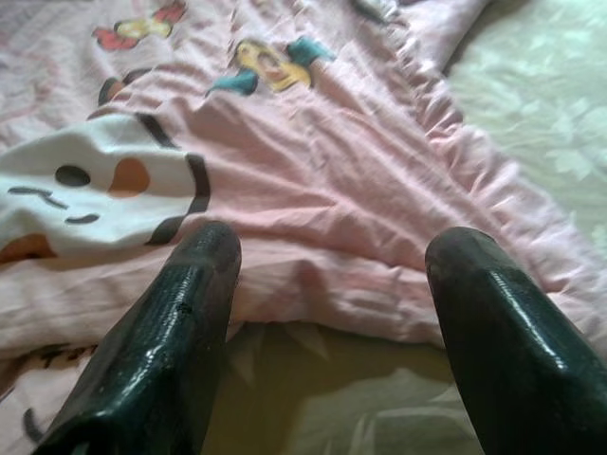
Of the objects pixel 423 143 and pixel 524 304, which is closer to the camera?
pixel 524 304

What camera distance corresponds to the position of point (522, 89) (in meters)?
0.356

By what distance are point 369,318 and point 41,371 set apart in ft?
0.489

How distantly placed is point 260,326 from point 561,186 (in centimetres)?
23.3

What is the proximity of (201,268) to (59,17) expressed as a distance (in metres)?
0.478

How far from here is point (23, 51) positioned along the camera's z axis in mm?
363

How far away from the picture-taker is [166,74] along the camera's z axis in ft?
0.970

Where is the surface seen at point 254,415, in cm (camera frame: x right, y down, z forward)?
(-2.6, 9.3, 19.0)

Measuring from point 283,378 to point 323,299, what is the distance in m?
0.048

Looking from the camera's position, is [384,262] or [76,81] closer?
[384,262]

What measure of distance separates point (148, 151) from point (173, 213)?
49 mm

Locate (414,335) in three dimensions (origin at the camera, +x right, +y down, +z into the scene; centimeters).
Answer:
(5.6, 5.4, 19.5)

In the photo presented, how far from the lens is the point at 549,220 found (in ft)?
0.758

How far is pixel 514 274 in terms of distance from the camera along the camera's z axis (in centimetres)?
6.9

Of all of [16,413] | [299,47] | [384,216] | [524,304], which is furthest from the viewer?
[299,47]

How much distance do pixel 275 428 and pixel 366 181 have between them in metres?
0.146

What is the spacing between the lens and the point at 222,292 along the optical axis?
3.23 inches

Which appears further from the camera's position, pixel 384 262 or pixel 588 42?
pixel 588 42

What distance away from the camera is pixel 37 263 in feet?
0.592

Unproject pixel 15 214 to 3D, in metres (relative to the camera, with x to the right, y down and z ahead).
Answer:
(-0.143, -0.008, 0.185)

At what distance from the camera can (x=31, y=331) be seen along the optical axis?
0.163 meters

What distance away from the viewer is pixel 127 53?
0.368 meters

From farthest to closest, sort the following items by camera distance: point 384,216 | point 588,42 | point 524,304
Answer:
point 588,42 > point 384,216 > point 524,304
